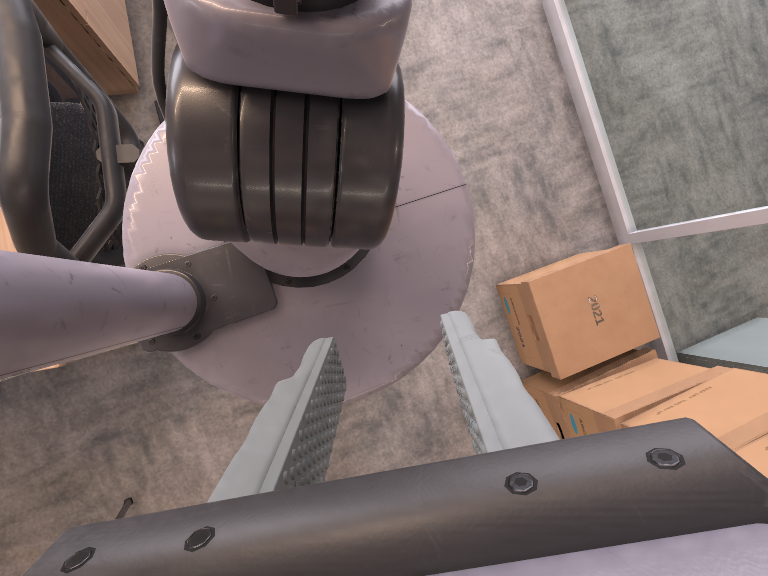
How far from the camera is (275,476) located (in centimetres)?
9.6

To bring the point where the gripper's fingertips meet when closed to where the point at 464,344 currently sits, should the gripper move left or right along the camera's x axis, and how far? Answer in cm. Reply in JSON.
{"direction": "right", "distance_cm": 2.3}

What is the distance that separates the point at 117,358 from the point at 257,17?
1.62 meters

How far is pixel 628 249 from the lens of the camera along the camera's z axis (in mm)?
1503

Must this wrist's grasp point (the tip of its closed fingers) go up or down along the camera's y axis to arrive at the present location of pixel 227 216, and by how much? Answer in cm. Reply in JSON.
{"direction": "up", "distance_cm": 6.3}

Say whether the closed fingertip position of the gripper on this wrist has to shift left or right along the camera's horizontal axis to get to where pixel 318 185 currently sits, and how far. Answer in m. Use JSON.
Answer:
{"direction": "left", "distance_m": 0.036}

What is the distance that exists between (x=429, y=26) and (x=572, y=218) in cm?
97.1

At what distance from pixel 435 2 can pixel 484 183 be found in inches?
29.28

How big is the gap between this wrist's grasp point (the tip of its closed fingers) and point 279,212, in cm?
9.2

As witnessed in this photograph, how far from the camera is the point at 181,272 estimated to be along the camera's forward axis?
1.223 ft

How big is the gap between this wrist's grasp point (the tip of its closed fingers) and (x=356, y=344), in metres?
0.24

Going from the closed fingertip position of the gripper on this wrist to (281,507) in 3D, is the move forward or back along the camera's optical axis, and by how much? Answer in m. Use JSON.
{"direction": "back", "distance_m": 0.115}

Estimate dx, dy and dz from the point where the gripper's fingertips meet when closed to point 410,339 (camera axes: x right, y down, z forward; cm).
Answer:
(2.3, 2.5, 24.3)

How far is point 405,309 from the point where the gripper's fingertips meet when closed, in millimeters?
243

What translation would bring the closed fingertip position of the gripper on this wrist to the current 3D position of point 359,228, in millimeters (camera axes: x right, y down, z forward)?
(-17, -59, 44)

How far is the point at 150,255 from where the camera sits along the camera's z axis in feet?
1.27

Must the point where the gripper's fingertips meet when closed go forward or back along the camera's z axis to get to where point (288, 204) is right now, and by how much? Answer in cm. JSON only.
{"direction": "forward", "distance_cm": 2.7}

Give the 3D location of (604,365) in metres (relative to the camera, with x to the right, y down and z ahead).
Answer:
(0.819, 0.288, 1.569)

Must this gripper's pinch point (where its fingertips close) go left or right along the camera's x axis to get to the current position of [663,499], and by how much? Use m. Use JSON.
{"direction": "right", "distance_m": 0.032}

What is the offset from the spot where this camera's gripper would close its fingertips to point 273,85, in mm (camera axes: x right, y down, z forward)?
(-53, -117, 3)
